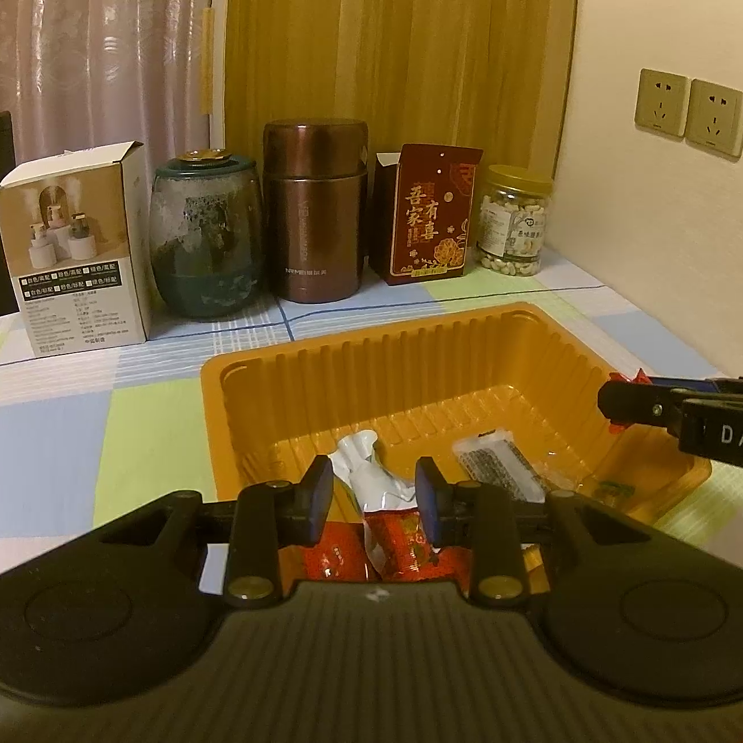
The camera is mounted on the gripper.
I'm trying to tell which is farther from the camera, the dark wrapped bar @ (496, 466) or the white box @ (76, 251). Answer: the white box
For a two-finger grasp, how wide is the brown flask @ (314, 211)? Answer: 10.8 centimeters
Do you think the red box @ (430, 214) or the orange plastic tray @ (502, 354) is closer to the camera? Answer: the orange plastic tray
